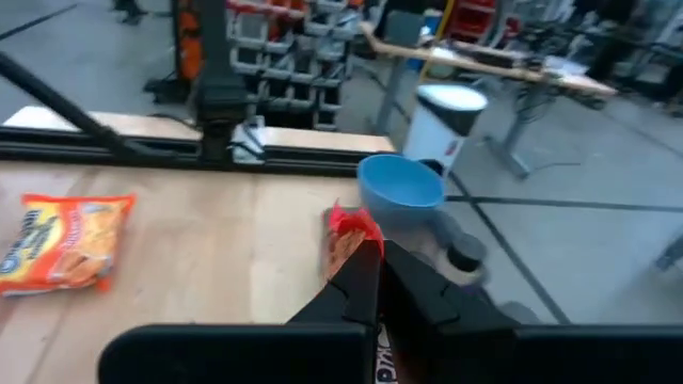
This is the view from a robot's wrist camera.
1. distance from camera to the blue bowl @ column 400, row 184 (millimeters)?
624 mm from the camera.
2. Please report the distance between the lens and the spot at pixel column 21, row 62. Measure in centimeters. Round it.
About 242 cm from the camera.
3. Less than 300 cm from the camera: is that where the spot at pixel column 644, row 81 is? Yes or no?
No.
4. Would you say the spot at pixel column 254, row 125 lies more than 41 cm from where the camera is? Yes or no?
Yes.
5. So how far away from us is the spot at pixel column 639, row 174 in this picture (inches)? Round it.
The depth is 128 in.
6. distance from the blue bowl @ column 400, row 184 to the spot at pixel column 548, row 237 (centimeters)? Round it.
roughly 196 cm
